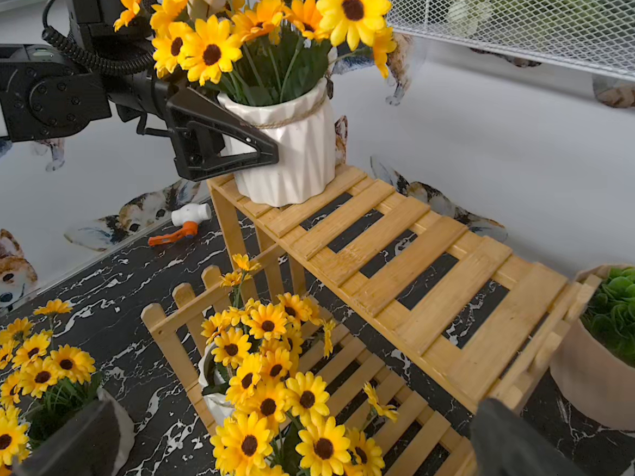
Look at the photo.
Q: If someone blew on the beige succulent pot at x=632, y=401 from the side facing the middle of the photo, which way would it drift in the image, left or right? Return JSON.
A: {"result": "right"}
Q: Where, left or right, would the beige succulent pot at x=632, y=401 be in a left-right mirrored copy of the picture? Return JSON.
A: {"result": "left"}
